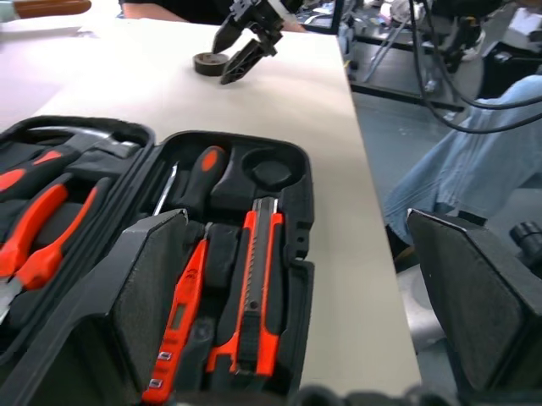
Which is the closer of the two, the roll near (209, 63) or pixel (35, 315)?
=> pixel (35, 315)
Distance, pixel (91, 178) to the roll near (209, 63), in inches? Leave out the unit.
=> 10.8
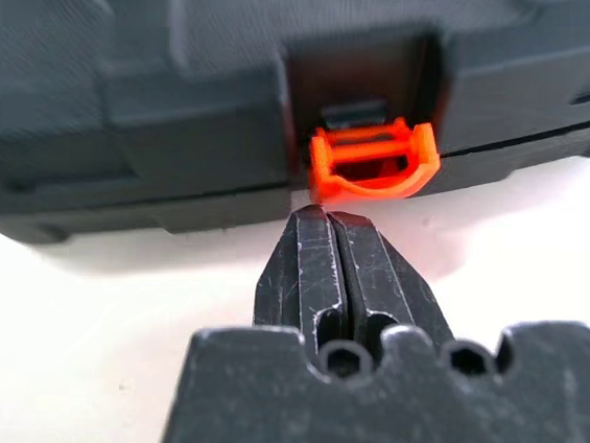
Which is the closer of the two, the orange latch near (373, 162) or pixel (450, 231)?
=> orange latch near (373, 162)
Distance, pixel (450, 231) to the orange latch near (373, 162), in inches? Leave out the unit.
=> 1.8
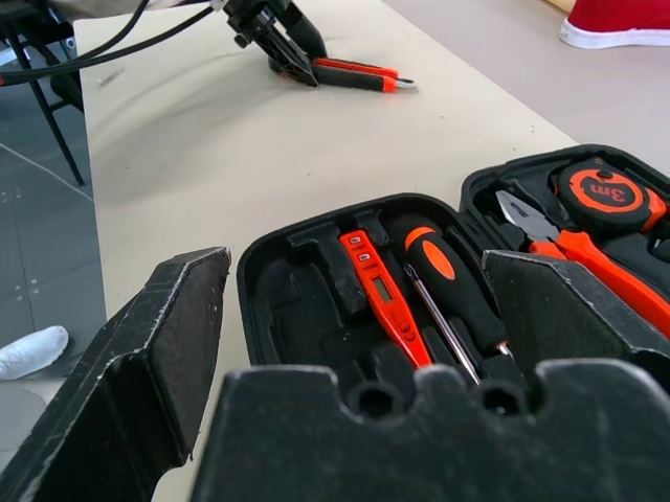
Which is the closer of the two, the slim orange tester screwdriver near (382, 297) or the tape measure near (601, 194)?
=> slim orange tester screwdriver
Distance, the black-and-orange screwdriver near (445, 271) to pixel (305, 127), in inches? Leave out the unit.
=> 8.0
